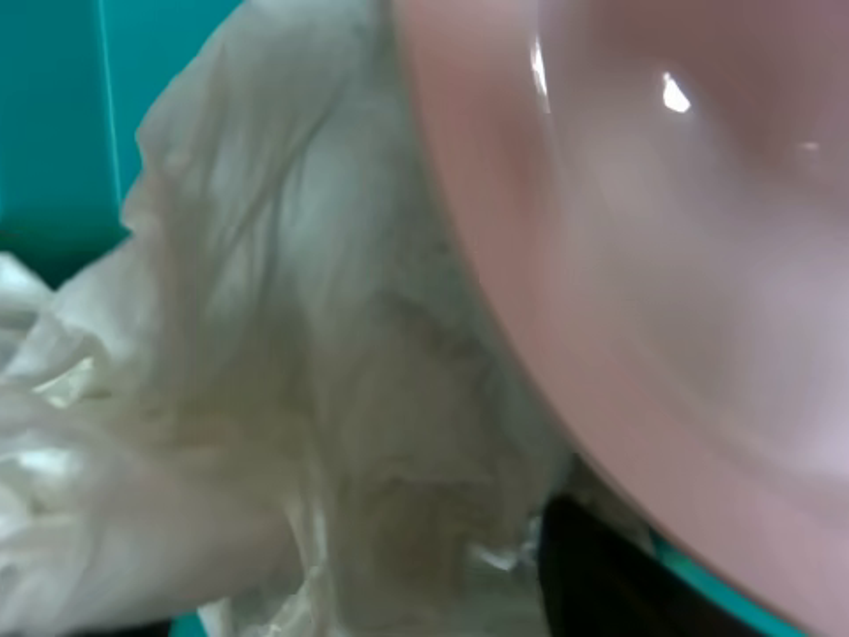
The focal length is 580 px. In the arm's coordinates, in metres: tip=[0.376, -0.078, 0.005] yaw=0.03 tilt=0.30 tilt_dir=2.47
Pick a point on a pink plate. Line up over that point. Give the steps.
Pink plate: pixel (706, 276)
Going straight down, the gripper lands at: (363, 523)
Error right in the picture ≈ 0.045 m
Error up in the picture ≈ 0.045 m
Picture right, in the arm's axes = (cos(yaw), sin(yaw)) = (cos(0.03), sin(0.03)) = (1.000, 0.030)
Picture up, in the arm's axes = (-sin(yaw), cos(yaw)) = (-0.030, 1.000)
Move = error right × picture right + error up × picture up = 0.045 × (1.000, 0.030) + 0.045 × (-0.030, 1.000) = (0.044, 0.046) m
New position = tip + move = (0.376, -0.078) + (0.044, 0.046) = (0.420, -0.032) m
Distance to move = √(0.044² + 0.046²) = 0.064 m
Lined up before the move (within 0.02 m)? 0.064 ≥ 0.02, so no
